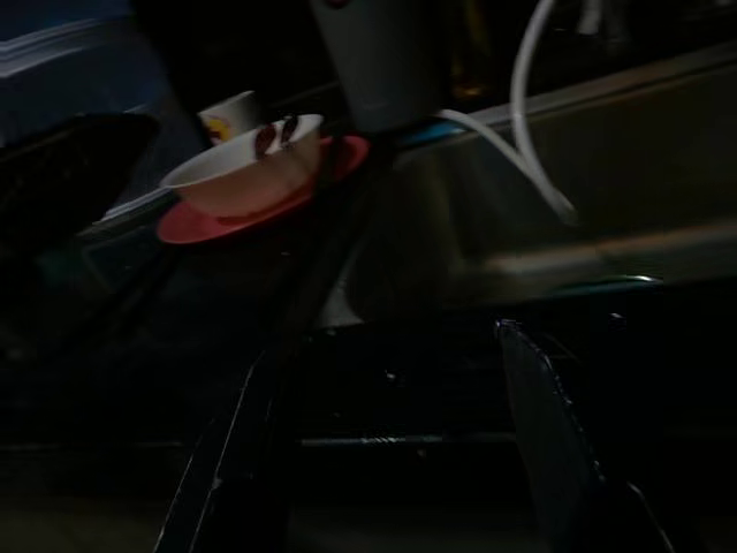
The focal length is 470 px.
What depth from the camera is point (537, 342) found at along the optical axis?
9.1 centimetres

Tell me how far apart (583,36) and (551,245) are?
0.23m

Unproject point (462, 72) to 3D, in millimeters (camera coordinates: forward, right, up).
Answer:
(527, 106, 219)

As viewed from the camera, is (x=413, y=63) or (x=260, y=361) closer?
(x=260, y=361)

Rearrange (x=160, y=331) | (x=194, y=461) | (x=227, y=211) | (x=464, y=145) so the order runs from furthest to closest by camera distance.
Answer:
(x=464, y=145) > (x=227, y=211) > (x=160, y=331) > (x=194, y=461)

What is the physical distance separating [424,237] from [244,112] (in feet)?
0.97

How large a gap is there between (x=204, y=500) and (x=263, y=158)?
334 millimetres

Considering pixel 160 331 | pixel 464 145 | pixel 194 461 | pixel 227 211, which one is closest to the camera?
pixel 194 461

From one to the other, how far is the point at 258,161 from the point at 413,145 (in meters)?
0.22

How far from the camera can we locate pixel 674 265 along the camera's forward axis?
0.48m

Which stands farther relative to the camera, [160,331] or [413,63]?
[413,63]

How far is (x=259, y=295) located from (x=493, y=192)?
1.081 ft

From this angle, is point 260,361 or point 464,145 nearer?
point 260,361

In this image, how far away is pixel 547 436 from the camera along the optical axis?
0.259 ft

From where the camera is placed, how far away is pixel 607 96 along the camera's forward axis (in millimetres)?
469

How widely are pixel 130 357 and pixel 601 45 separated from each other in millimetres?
529

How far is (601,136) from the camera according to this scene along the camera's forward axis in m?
0.48

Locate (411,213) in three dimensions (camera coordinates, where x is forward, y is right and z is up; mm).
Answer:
(514, 48, 58)

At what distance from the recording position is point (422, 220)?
1.725ft

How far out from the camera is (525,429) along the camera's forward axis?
9.0 centimetres

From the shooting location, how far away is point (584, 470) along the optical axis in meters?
0.07

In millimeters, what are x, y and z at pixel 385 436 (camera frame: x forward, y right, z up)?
(144, 5, -53)

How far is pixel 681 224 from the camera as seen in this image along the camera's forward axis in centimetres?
49.4
